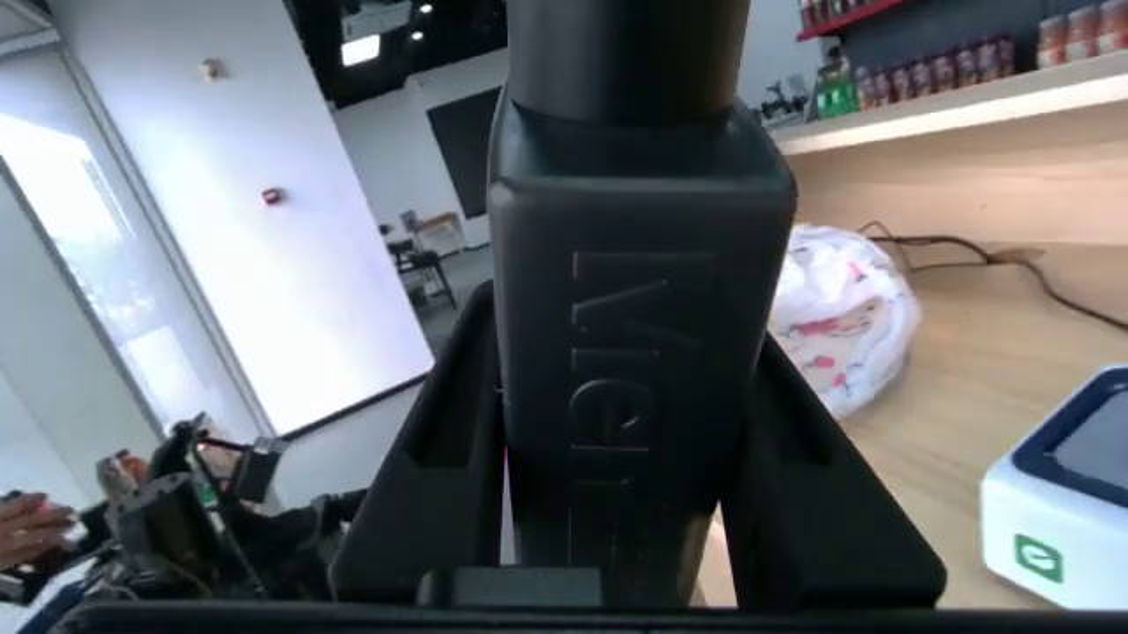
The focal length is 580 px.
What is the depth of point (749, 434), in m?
0.09
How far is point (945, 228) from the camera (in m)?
0.68
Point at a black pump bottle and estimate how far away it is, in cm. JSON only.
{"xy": [640, 191], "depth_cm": 6.2}
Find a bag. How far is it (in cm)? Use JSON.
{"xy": [843, 323], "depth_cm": 58.1}
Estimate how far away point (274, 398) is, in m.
3.35
